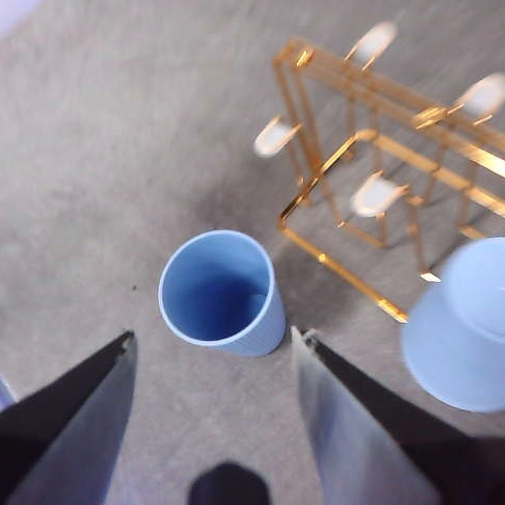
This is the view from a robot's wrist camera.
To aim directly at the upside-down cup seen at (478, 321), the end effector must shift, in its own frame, down.
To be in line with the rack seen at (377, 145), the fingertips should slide 0.144 metres to the right.
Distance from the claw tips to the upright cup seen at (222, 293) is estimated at 0.285 metres.
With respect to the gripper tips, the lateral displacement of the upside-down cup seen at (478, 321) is 0.120 metres to the right.
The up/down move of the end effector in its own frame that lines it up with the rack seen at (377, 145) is 0.003 metres up.
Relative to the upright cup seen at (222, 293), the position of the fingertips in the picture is lower.
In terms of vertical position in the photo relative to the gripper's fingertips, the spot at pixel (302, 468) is further down.
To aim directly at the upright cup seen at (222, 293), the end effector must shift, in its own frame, down.
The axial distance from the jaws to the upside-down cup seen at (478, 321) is 0.094 metres.
